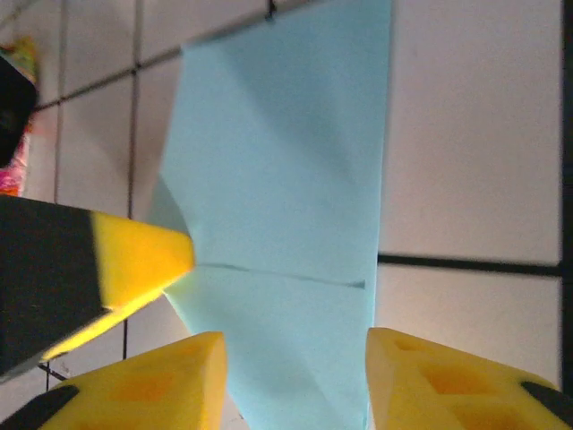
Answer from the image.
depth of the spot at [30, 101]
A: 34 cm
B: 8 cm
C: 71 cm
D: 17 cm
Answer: D
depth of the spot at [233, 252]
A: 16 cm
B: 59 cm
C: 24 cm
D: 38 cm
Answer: A
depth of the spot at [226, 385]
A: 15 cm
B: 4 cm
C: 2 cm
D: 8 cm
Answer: A
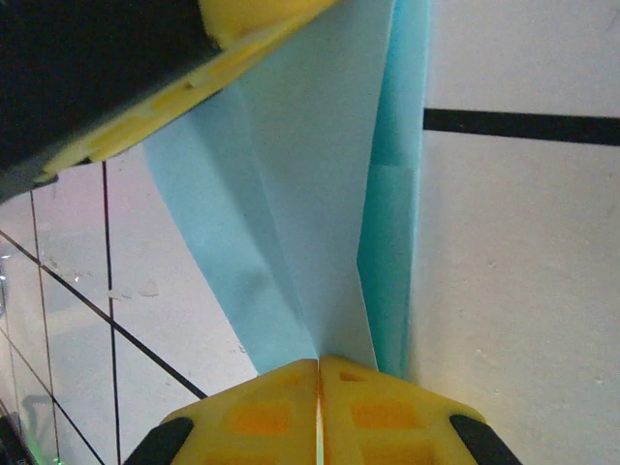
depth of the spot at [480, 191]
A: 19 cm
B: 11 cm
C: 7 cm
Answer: C
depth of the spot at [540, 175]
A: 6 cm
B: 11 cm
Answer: A
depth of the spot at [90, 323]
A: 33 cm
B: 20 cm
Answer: B
